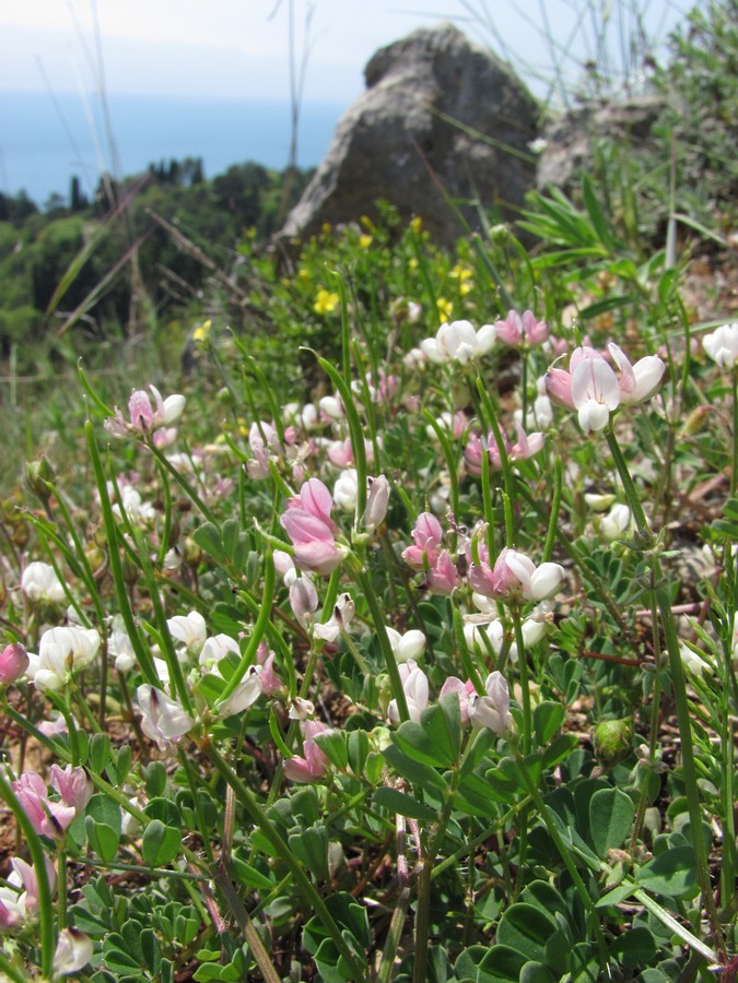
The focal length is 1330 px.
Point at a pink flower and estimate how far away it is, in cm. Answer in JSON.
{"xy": [515, 577], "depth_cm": 29.7}
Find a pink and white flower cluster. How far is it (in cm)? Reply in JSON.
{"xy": [466, 695], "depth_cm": 30.4}
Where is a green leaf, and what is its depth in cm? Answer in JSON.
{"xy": [610, 819], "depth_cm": 30.4}
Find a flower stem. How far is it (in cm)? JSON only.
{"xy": [676, 685], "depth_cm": 28.2}
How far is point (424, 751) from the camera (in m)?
0.280
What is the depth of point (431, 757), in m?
0.282
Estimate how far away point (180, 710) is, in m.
0.282
